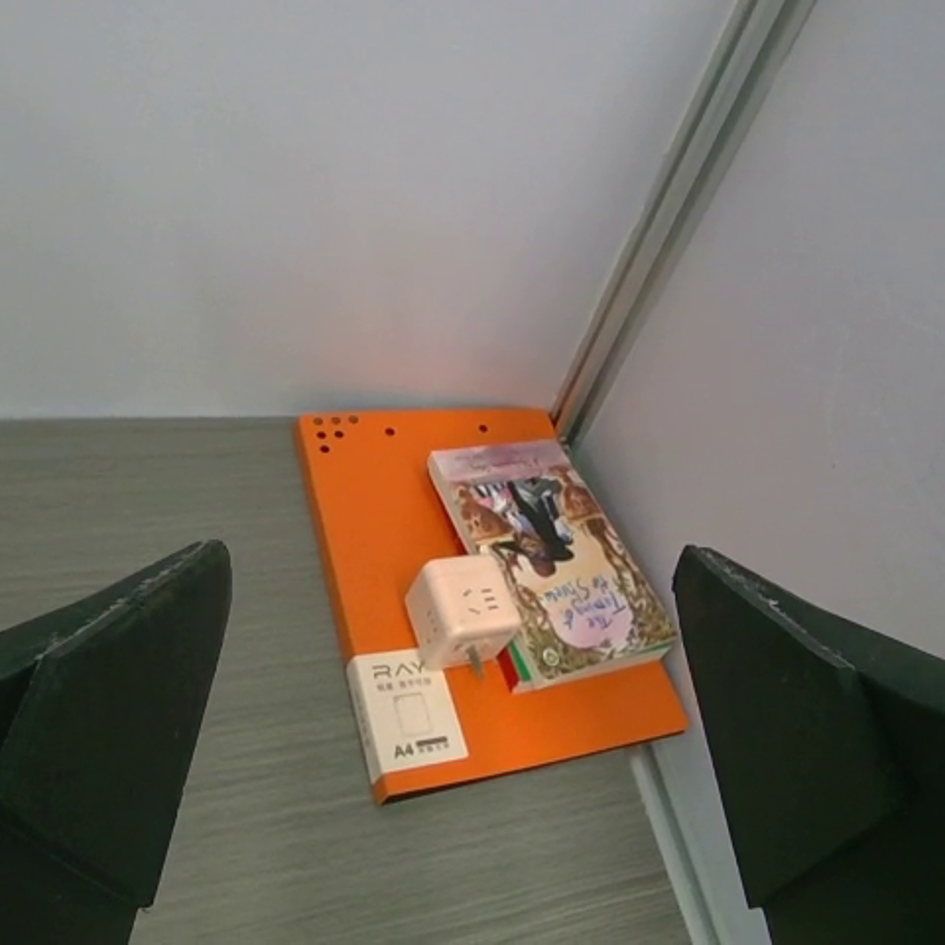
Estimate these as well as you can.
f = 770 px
In millimetres, what is the displacement from the camera's optical center to the white printed label? Use the axes x right, y down, z forward. -37, 154, 499
In millimetres, what are the coordinates of the white cube-shaped plug adapter in a camera-aligned frame (x right, y down, z forward) whose origin is the gripper's fingertip point? 3, 72, 347
